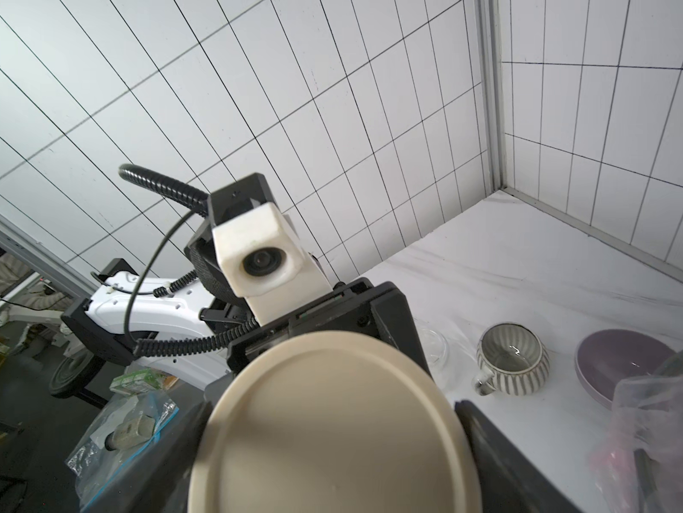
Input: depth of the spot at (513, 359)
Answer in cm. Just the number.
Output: 50.7
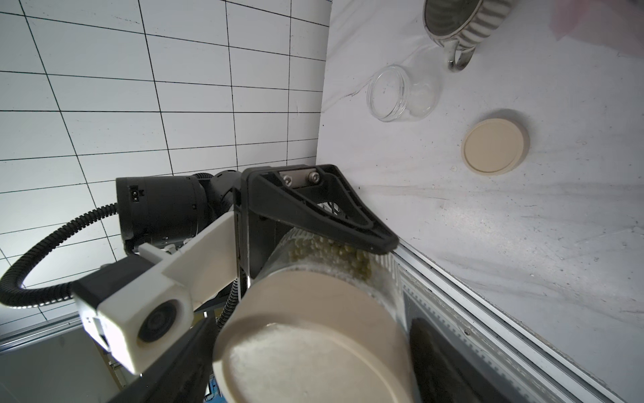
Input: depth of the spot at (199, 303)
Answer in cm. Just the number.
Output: 13.7
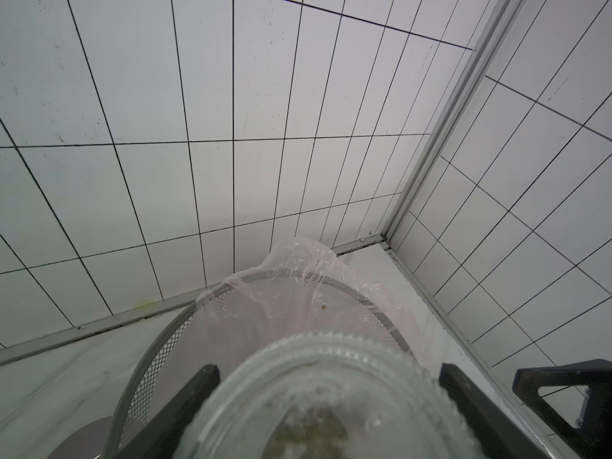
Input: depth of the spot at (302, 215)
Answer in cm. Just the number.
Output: 55.3
